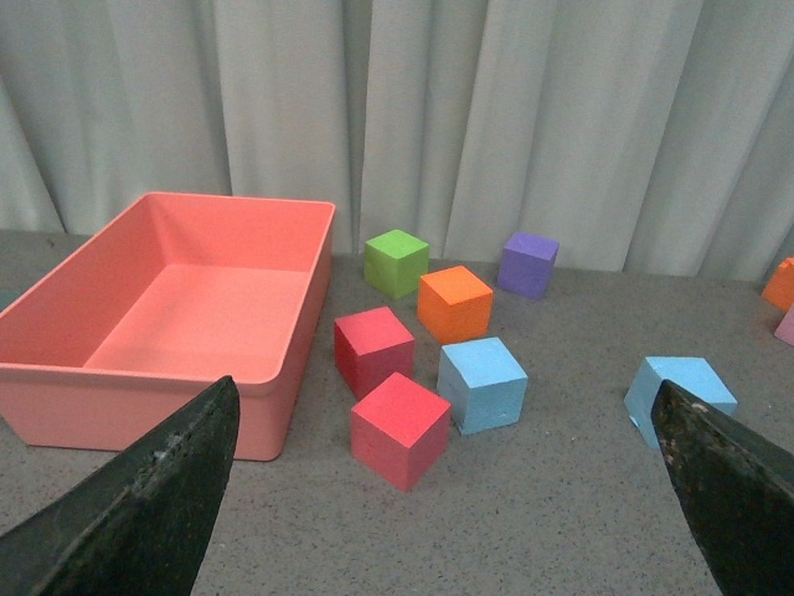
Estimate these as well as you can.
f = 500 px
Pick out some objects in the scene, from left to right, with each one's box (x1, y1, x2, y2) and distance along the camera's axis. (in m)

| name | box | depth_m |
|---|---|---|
| pink plastic bin | [0, 192, 335, 461] | 0.614 |
| gray curtain | [0, 0, 794, 281] | 0.612 |
| pink cube | [335, 307, 416, 400] | 0.456 |
| pink cube | [351, 372, 452, 492] | 0.378 |
| green cube | [364, 230, 429, 299] | 0.602 |
| orange cube | [417, 266, 494, 344] | 0.524 |
| light blue cube | [437, 338, 529, 435] | 0.424 |
| purple cube | [497, 232, 560, 299] | 0.631 |
| light blue cube | [624, 356, 738, 448] | 0.441 |
| orange cube | [762, 257, 794, 312] | 0.671 |
| pink cube | [774, 305, 794, 345] | 0.604 |

